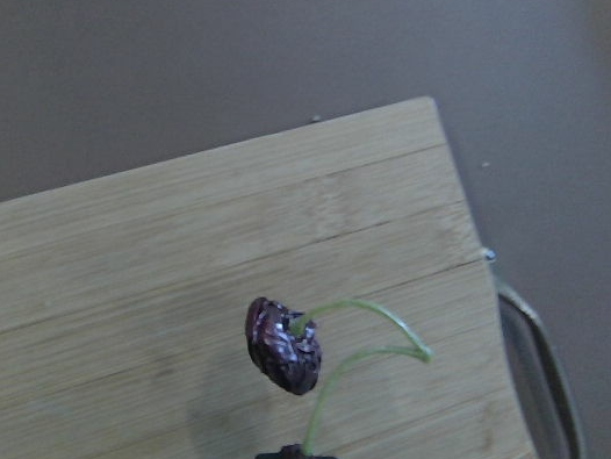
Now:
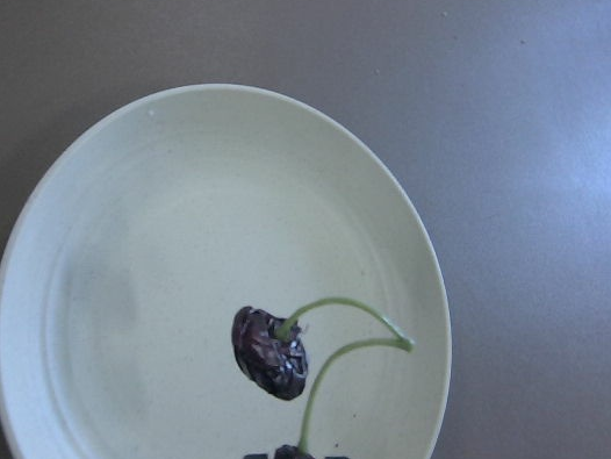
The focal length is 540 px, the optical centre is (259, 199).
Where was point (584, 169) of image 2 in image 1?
out of view
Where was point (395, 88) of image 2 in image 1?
out of view
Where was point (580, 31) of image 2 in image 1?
out of view
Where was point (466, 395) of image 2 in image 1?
out of view
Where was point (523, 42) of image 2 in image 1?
out of view
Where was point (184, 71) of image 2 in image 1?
out of view
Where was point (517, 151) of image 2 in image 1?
out of view
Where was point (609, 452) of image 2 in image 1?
out of view
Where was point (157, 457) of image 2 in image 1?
out of view
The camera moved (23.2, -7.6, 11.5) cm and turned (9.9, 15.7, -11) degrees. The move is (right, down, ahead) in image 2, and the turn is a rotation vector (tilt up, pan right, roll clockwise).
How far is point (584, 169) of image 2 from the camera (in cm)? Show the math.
Match in image 1: out of view, so can't triangulate
Depth ≈ 39.3 cm
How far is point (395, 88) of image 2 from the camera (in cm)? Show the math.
Match in image 1: out of view, so can't triangulate
Depth ≈ 33.4 cm
